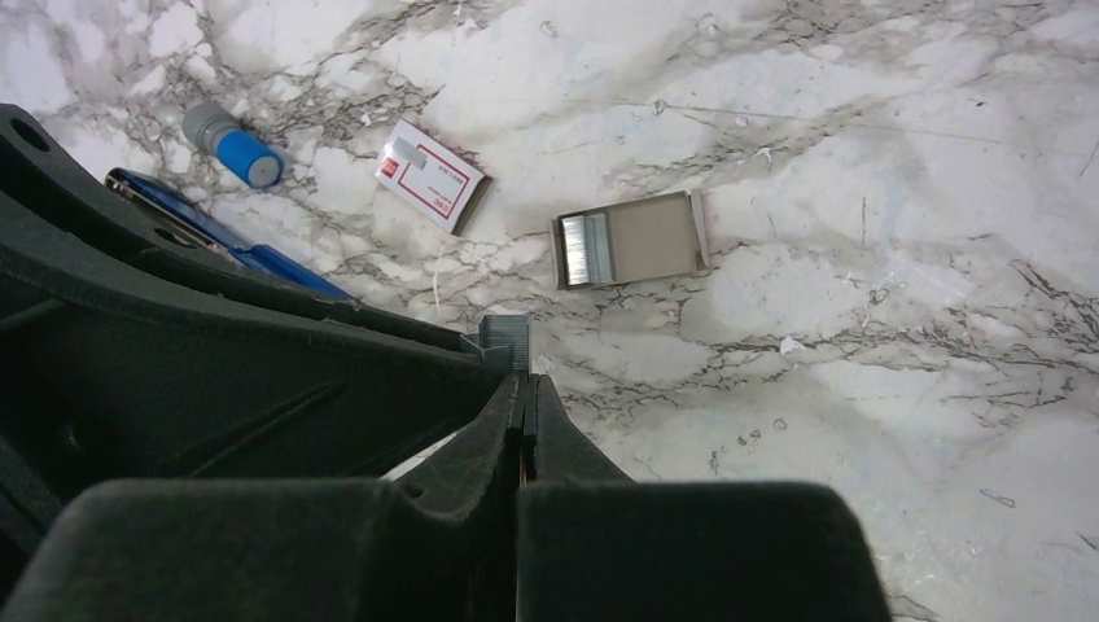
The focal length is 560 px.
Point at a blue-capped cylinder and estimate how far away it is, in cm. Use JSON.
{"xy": [223, 141], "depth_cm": 36.0}
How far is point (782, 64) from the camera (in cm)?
26.3
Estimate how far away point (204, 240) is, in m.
0.372
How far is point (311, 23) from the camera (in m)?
0.369
